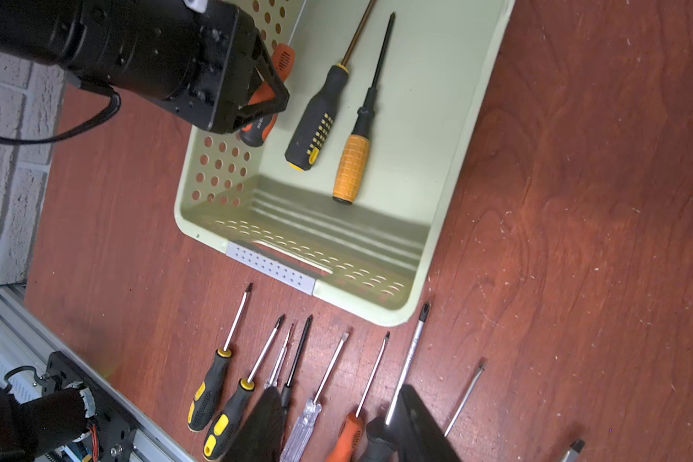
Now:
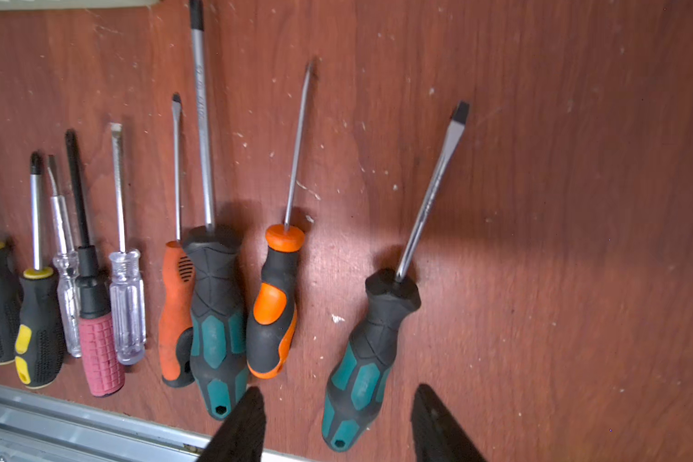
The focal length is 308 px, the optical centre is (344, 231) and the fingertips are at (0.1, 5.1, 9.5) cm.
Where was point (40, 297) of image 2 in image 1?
[242, 401]
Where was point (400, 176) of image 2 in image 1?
[524, 452]
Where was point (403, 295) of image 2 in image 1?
out of view
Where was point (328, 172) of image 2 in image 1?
[474, 426]
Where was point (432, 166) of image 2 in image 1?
out of view
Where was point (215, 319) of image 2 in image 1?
out of view
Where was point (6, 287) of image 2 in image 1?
[221, 381]
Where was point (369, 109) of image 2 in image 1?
[513, 402]
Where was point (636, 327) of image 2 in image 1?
out of view
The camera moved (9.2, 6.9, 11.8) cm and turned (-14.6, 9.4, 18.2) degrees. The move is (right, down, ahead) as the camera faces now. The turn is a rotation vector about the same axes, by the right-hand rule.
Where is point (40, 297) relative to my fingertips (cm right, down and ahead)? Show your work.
In image 1: (242, 401)
Lens distortion: small
Corrected for the turn = (242, 401) rotated by (14.6, -9.4, -18.2) degrees = (243, 345)
Parallax in x = 243 - 40 = 203 px
Pixels from centre = 243 - 344 = -101 px
Depth = (focal length * move right - pixels from centre * move ahead) / parallax = (308 * 9.2 - (-101) * 11.8) / 203 = (2833.6 - (-1191.8)) / 203 = 4025.4 / 203 = 19.8 cm
Right of the camera ≈ -19.6 cm
Down from the camera ≈ 4.0 cm
Offset = (right, down, depth) - fingertips = (-19.6, 4.0, 19.8) - (0.1, 5.1, 9.5) = (-19.7, -1.1, 10.3) cm
Would closing now pinch that exact spot? no
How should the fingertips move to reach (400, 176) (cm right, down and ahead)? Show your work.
In image 1: (524, 452)
Lens distortion: small, but non-square pixels can throw off triangulation
Depth by eye ≈ 14.5 cm
Right of the camera ≈ 2.6 cm
Down from the camera ≈ -2.4 cm
Offset = (right, down, depth) - fingertips = (2.6, -2.4, 14.5) - (0.1, 5.1, 9.5) = (2.5, -7.5, 5.0) cm
Would closing now pinch that exact spot? no
